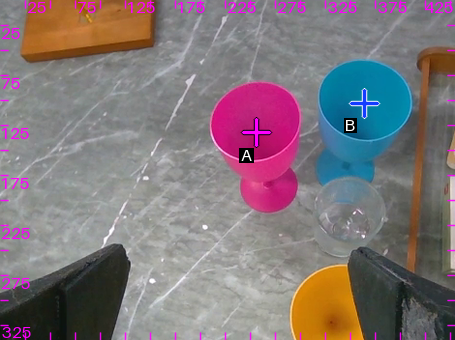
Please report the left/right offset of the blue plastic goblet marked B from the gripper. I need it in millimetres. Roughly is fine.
right 120 mm
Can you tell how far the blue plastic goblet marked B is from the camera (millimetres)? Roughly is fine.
397 mm
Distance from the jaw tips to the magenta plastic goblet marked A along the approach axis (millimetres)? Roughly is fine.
237 mm
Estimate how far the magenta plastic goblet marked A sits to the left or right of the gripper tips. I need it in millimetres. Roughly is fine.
right 6 mm
